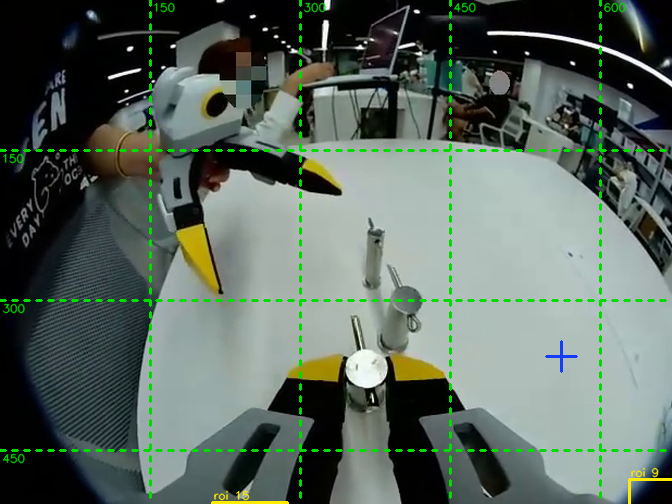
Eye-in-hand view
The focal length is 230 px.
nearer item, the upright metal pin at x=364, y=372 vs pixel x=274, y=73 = The upright metal pin at x=364, y=372.
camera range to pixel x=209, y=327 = 0.189 m.
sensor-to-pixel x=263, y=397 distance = 0.145 m.
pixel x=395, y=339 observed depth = 0.151 m.
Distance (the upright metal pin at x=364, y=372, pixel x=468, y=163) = 0.517 m.
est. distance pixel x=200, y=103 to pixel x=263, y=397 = 0.231 m.
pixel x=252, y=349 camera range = 0.175 m.
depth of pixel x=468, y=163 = 0.437 m.
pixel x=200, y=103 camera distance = 0.127 m.
